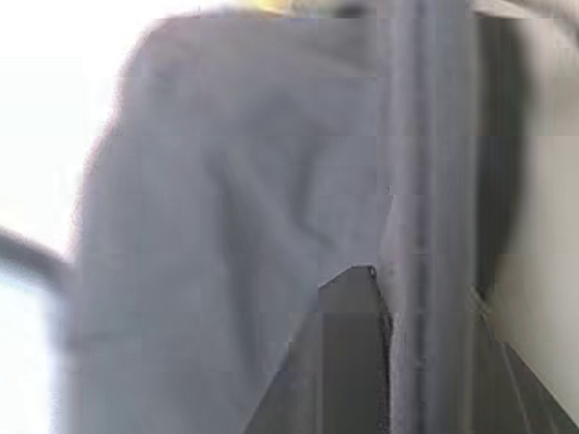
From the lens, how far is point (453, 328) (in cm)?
6.5

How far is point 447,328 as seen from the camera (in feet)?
0.214

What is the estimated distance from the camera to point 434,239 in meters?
0.066

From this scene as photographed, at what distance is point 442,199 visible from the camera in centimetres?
6.7

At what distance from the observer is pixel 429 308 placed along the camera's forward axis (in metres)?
0.066

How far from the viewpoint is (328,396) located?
0.216 feet

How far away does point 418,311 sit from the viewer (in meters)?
0.066

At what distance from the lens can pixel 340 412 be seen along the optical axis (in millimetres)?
65

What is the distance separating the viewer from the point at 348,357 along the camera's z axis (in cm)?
6.9
